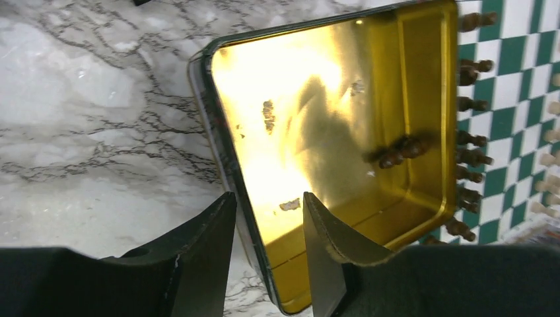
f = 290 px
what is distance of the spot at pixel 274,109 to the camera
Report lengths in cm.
20.1

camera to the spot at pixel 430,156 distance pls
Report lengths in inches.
9.5

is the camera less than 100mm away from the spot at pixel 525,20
No

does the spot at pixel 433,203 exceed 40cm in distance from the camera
No

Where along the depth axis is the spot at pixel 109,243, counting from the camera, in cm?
17.7

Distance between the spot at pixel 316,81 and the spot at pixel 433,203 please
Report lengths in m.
0.150

